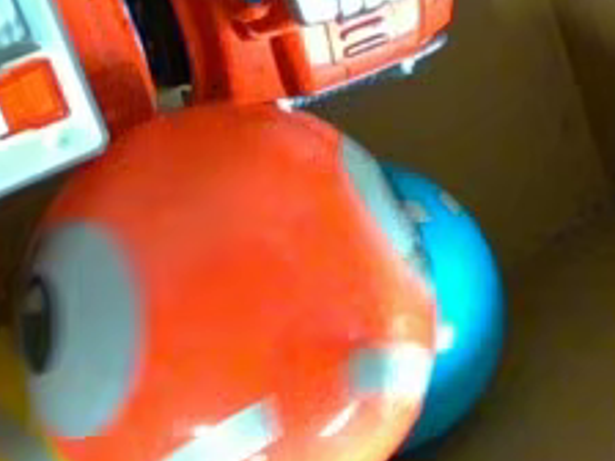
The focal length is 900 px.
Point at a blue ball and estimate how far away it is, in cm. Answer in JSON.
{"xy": [454, 245], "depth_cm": 17.0}
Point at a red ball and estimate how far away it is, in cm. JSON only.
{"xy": [226, 322], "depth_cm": 10.9}
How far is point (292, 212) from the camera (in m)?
0.12
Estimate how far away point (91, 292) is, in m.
0.12
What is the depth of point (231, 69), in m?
0.16
